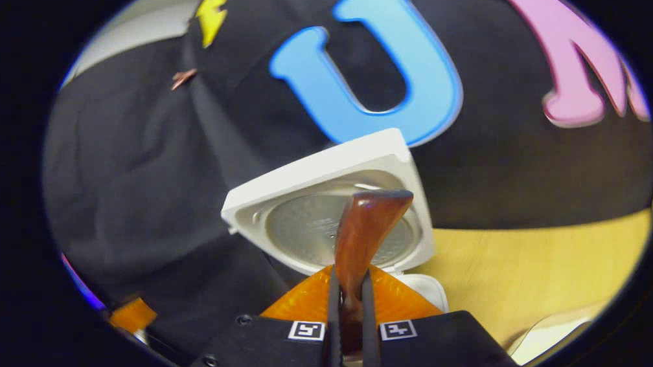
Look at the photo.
Q1. How much distance separates the camera from point 435,133? Answer in a sentence.
A1. Point 435,133 has a depth from the camera of 27.1 cm.

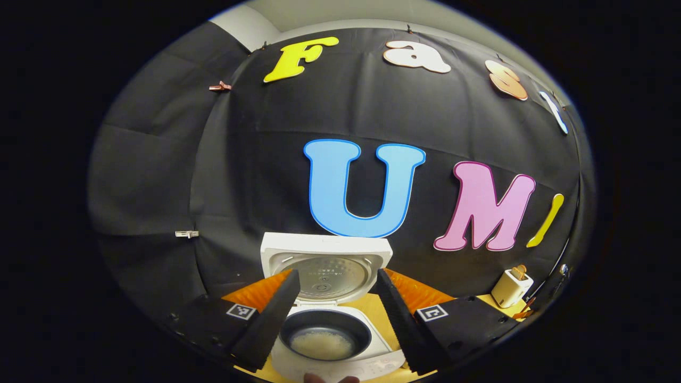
Q2. How much distance separates the camera from point 393,103? Answer in a sentence.
A2. Point 393,103 has a depth from the camera of 40.9 cm.

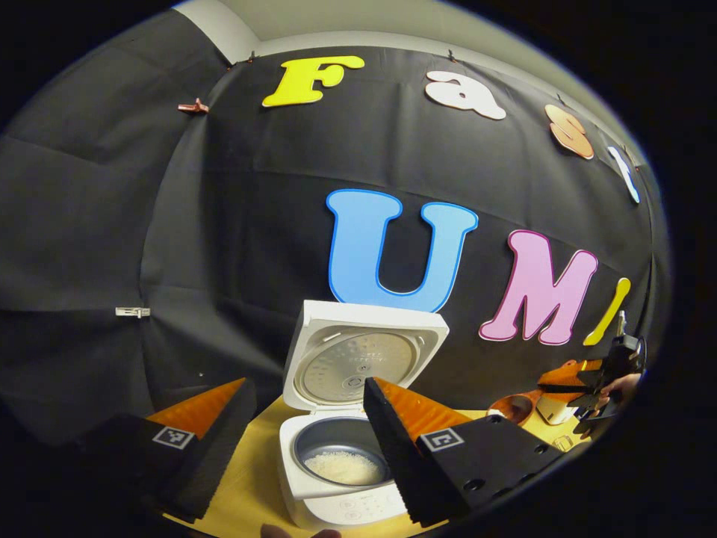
Q3. How much distance separates the camera from point 455,281? Answer in a sentence.
A3. Point 455,281 has a depth from the camera of 51.8 cm.

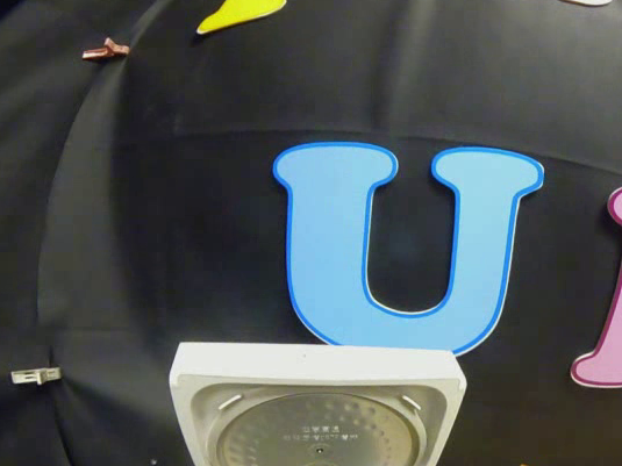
Q4. How much distance separates the camera from point 165,394? Answer in a sentence.
A4. Point 165,394 has a depth from the camera of 63.9 cm.

